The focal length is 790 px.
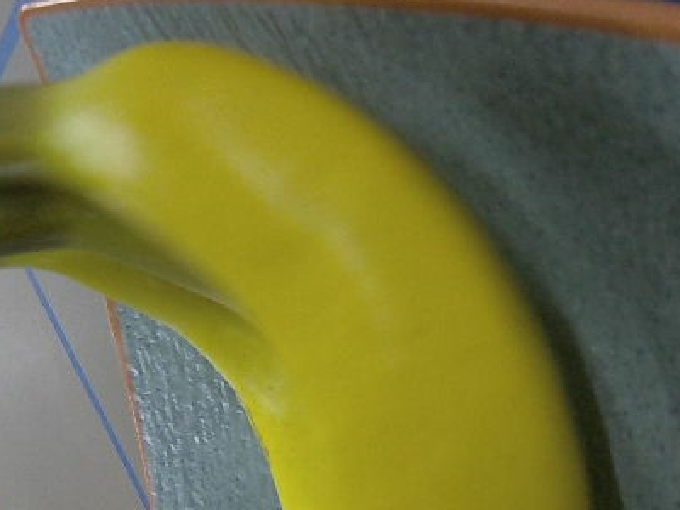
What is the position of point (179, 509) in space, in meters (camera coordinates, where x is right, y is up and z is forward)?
(-0.057, -0.090, 0.275)

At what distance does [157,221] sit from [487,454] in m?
0.059

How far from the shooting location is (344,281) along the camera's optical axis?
116 millimetres

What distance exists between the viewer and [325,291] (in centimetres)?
11.7

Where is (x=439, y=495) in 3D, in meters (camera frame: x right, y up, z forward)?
(0.014, -0.033, 0.107)

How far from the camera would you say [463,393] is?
4.42 inches

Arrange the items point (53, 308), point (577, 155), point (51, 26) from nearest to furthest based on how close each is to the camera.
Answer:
point (577, 155)
point (51, 26)
point (53, 308)

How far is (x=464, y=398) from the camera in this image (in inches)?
4.41

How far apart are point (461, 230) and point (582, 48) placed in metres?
0.032

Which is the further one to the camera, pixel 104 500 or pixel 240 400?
pixel 104 500

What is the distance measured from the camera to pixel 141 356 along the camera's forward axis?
256mm

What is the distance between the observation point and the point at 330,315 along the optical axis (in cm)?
11.6

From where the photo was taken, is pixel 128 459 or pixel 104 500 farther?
pixel 104 500

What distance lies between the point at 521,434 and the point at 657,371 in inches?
1.28

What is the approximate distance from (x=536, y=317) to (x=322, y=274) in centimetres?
5.1

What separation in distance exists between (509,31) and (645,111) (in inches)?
0.94

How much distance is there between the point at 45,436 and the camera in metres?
0.572

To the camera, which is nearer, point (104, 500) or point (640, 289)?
point (640, 289)

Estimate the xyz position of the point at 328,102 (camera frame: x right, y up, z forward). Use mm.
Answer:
(-2, 24, 128)

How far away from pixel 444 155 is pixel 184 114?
2.07 inches

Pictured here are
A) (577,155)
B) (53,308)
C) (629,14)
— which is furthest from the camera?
(53,308)

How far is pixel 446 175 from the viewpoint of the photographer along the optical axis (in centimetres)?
15.0

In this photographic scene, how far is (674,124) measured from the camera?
0.106 m
